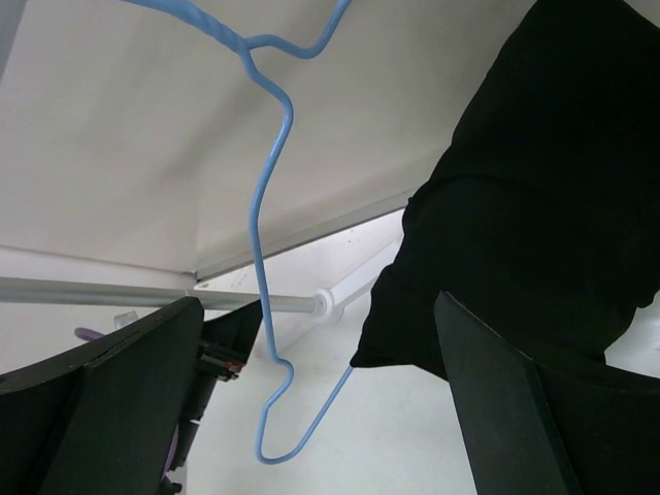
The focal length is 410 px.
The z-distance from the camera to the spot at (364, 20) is 13 inches.
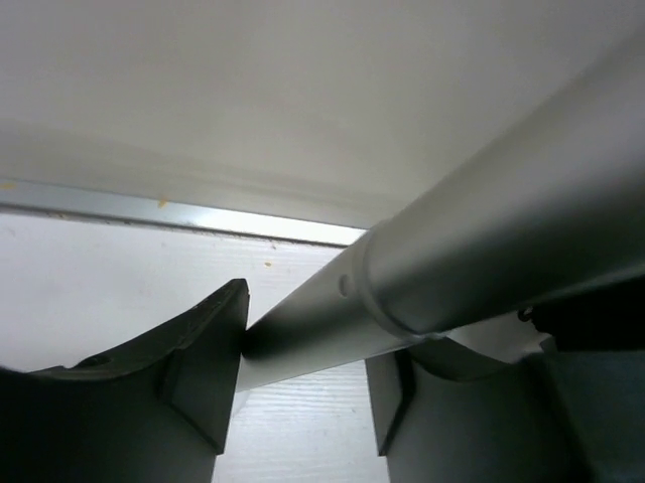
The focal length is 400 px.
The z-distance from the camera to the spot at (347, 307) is 3 inches.
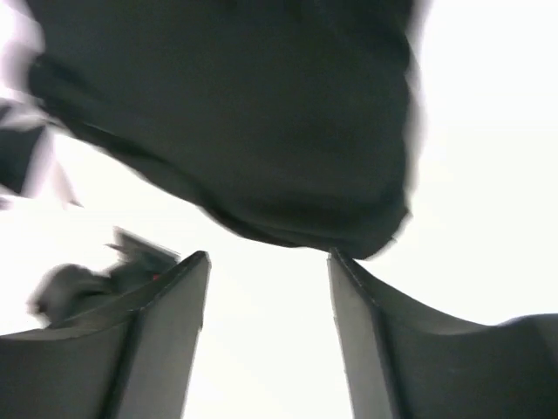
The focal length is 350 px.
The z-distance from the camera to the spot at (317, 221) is 9 inches.
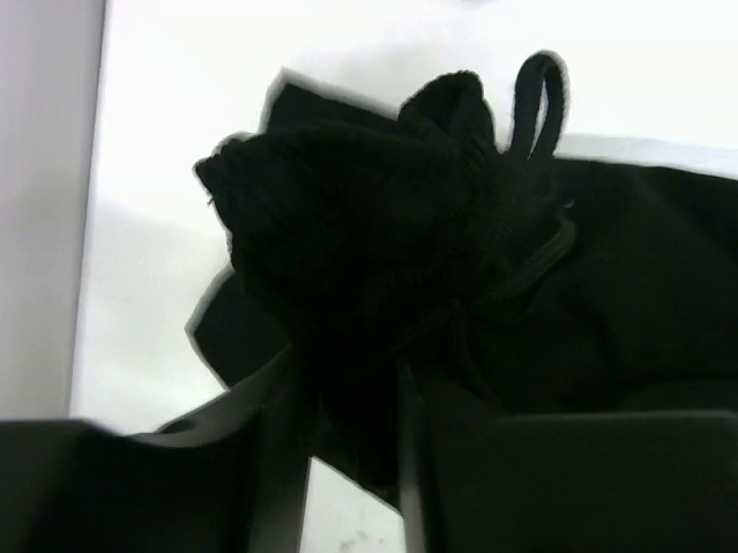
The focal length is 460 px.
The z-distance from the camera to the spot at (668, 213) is 9 inches.
